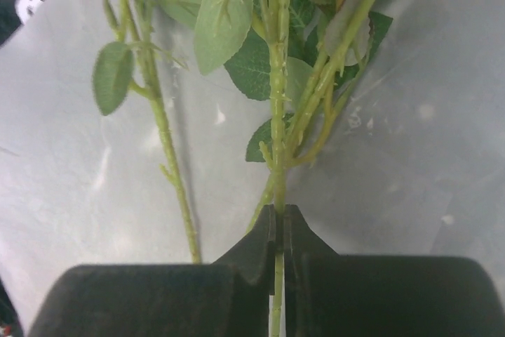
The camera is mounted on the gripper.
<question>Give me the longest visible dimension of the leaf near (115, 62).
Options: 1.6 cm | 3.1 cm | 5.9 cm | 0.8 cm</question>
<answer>3.1 cm</answer>
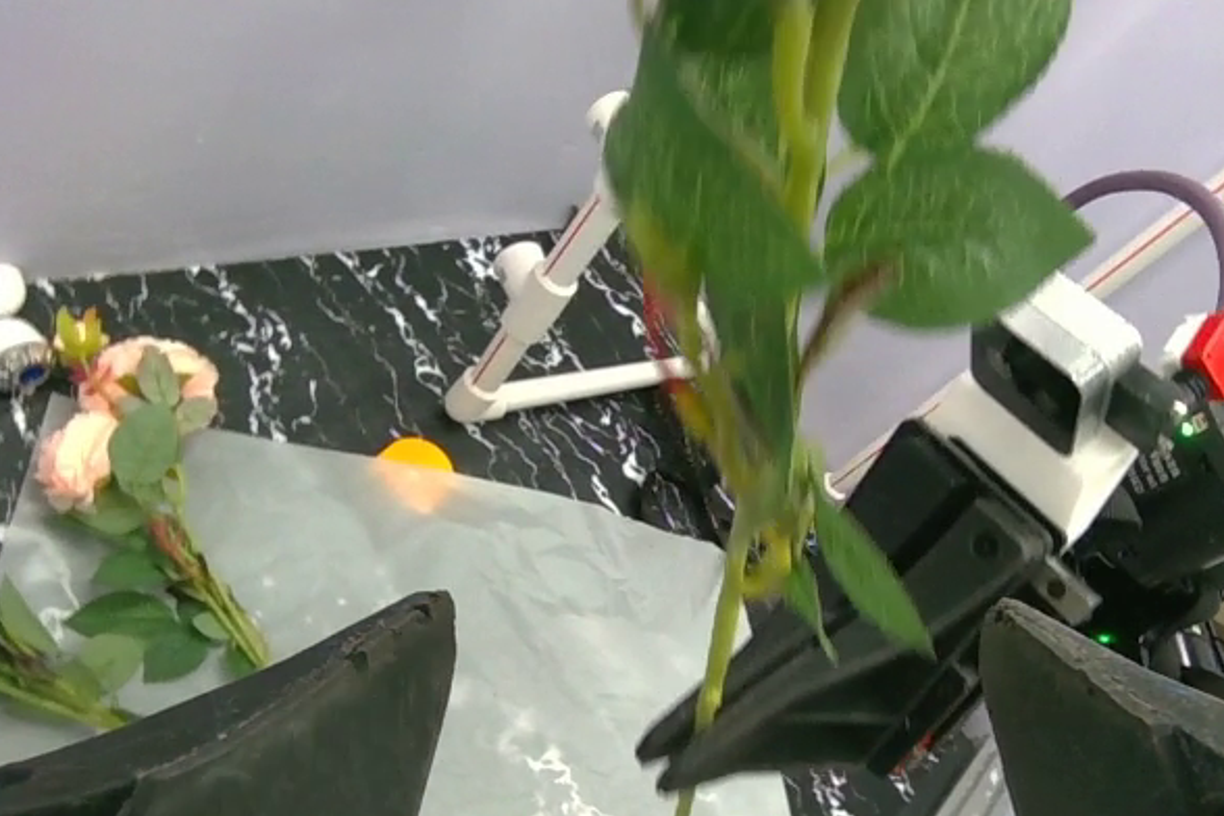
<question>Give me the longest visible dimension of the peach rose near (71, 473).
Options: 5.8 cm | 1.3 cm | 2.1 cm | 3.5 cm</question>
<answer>5.8 cm</answer>
